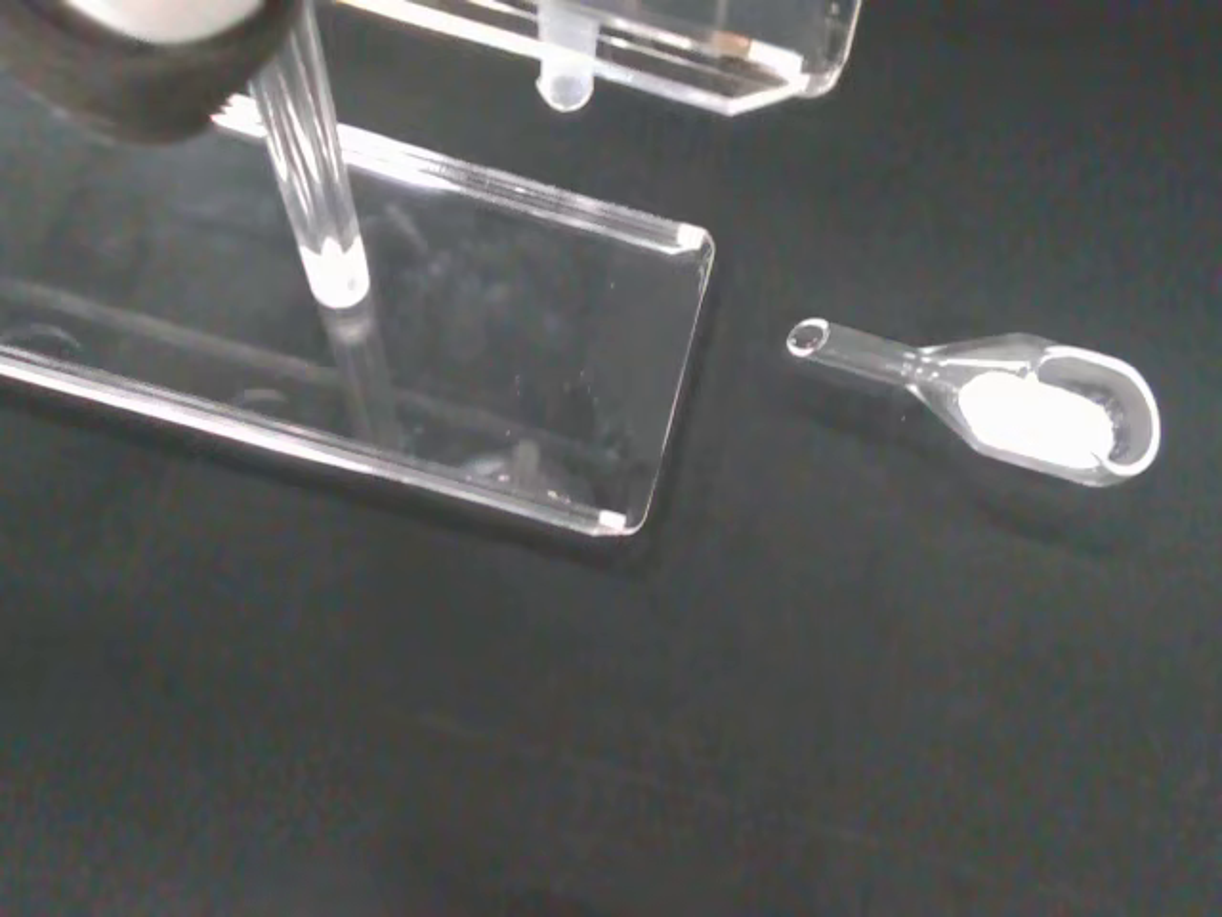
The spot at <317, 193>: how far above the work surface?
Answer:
0.057m.
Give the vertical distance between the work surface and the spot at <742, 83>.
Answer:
0.180m.
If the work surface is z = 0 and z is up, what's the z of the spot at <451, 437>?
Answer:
0.000m.
